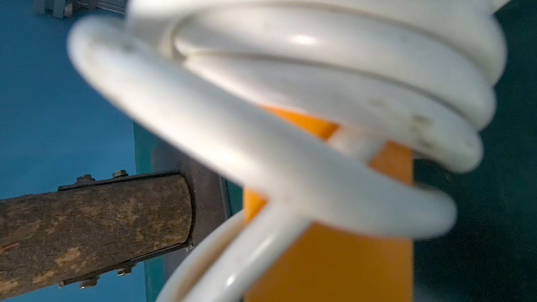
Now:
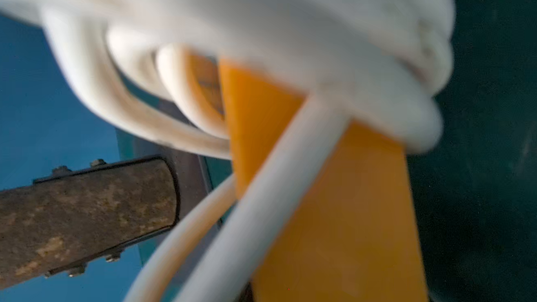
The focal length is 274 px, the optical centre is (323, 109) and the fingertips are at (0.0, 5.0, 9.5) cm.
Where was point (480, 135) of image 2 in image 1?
[527, 208]
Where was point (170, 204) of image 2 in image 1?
[185, 222]
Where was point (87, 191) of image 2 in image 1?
[109, 203]
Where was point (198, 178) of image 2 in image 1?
[216, 200]
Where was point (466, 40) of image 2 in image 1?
[517, 112]
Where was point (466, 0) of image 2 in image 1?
[521, 74]
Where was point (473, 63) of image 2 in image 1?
[522, 135]
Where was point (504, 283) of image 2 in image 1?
out of view
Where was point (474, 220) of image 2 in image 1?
[516, 295]
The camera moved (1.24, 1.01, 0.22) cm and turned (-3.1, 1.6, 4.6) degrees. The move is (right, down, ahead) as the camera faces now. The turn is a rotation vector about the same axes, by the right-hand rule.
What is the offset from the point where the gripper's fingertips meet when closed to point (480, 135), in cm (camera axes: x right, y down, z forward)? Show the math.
Same point in image 1: (527, 208)
Lens distortion: small
Corrected for the turn = (527, 208) rotated by (3.1, -1.6, -4.6) degrees = (519, 174)
Parallax in x = 519 − 480 = 39 px
Pixels from centre = 519 − 323 = 196 px
Depth = (focal length × move right − pixels from centre × move ahead) / parallax = (274 × 1.24 − 196 × 0.22) / 39 = (339.76 − 43.12) / 39 = 296.64 / 39 = 7.6 cm
Right of the camera = (x − centre x) × depth / focal length = (480 − 323) × 7.6 / 274 = 4.4 cm
Down from the camera = (y − centre y) × depth / focal length = (135 − 109) × 7.6 / 274 = 0.7 cm
Offset = (right, down, depth) − fingertips = (4.4, 0.7, 7.6) − (0.0, 5.0, 9.5) = (4.4, -4.3, -1.9) cm
Would the fingertips close on that exact spot? no
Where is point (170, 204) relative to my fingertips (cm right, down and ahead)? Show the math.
Same point in image 1: (185, 222)
Lens distortion: small
Corrected for the turn = (185, 222) rotated by (3.1, -1.6, -4.6) degrees = (187, 217)
Parallax in x = 187 − 170 = 17 px
Pixels from centre = 187 − 323 = -136 px
Depth = (focal length × move right − pixels from centre × move ahead) / parallax = (274 × 1.24 − (-136) × 0.22) / 17 = (339.76 − (-29.92)) / 17 = 369.68 / 17 = 21.7 cm
Right of the camera ≈ -12.1 cm
Down from the camera ≈ 7.0 cm
Offset = (right, down, depth) − fingertips = (-12.1, 7.0, 21.7) − (0.0, 5.0, 9.5) = (-12.1, 2.0, 12.2) cm
Would the fingertips close on that exact spot? no
